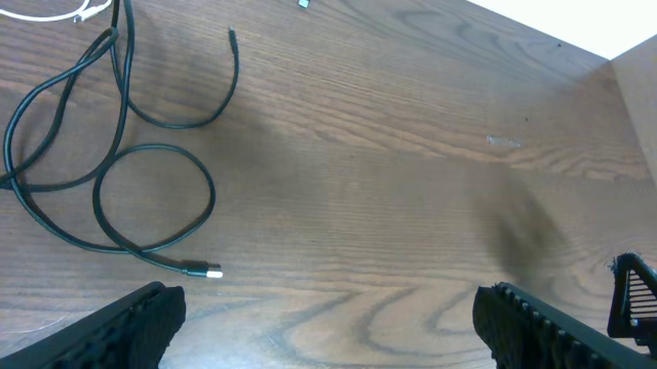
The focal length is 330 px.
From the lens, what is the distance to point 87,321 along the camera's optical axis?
69 millimetres

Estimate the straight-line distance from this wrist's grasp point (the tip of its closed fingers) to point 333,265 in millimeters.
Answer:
279

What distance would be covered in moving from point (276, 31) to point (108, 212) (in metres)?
0.293

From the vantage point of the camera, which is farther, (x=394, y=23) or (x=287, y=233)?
(x=394, y=23)

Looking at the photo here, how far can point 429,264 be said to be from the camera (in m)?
0.425

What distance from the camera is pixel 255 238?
1.121 feet

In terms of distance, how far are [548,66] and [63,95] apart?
84.6cm

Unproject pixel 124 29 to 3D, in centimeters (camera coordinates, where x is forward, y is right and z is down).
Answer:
(34.7, -21.7, -16.4)

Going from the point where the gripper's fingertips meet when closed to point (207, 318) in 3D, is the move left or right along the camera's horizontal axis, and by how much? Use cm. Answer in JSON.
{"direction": "left", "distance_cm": 11.1}

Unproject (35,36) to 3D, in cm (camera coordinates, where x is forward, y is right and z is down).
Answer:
(31.0, -27.7, -13.9)

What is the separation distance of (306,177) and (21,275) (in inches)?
10.28

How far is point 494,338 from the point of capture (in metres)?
0.094

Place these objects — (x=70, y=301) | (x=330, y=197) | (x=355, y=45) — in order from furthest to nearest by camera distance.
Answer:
(x=355, y=45)
(x=330, y=197)
(x=70, y=301)

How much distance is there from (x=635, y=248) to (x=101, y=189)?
0.886 m

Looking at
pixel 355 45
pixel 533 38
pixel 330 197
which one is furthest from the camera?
pixel 533 38

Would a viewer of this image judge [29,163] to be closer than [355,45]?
Yes

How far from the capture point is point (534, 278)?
0.501m

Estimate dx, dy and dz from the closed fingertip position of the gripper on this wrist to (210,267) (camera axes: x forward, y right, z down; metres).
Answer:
(0.220, -0.113, 0.044)

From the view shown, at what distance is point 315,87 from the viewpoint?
0.431 metres

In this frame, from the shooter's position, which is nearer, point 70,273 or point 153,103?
point 70,273

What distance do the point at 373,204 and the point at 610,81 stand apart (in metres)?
0.821

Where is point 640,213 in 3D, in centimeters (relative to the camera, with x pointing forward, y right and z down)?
(69.5, 65.1, 6.1)

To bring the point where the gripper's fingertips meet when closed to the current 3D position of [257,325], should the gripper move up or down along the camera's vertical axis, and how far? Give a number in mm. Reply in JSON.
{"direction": "down", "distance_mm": 101}

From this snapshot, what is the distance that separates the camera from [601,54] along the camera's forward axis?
2.784ft

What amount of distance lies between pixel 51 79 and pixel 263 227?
0.228 metres

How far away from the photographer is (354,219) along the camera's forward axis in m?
0.398

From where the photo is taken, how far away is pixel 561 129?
25.96 inches
